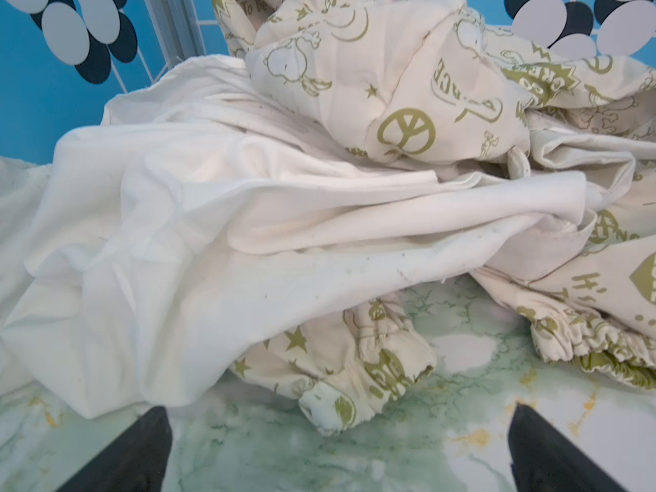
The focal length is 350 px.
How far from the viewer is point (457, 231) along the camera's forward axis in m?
0.18

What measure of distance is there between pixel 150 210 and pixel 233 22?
7.90 inches

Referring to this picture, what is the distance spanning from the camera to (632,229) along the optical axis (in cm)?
22.9

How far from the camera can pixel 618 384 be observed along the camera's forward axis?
20.5cm

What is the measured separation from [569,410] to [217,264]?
0.695ft

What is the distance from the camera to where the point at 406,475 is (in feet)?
0.60

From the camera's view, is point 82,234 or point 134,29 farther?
point 134,29

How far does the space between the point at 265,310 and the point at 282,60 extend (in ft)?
0.45

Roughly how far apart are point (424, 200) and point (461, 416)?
11.7 centimetres

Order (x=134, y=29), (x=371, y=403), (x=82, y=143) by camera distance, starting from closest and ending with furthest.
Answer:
1. (x=371, y=403)
2. (x=82, y=143)
3. (x=134, y=29)

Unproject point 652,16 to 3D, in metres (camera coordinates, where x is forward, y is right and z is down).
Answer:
(0.342, 0.346, -0.228)

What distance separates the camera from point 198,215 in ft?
0.54

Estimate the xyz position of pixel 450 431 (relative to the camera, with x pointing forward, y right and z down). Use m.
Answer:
(0.195, 0.069, 0.095)

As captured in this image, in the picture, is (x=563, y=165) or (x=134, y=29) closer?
(x=563, y=165)

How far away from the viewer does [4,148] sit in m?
0.27

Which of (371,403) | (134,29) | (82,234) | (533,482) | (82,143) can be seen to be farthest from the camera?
(134,29)

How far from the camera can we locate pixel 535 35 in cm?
37.6

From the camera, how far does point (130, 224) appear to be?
0.17 metres

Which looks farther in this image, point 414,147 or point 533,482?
point 414,147

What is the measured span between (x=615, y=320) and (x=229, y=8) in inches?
14.03

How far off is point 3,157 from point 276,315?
0.908 feet

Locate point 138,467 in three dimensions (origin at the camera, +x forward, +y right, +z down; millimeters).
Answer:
(86, -44, 49)

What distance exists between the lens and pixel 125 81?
37.6 centimetres
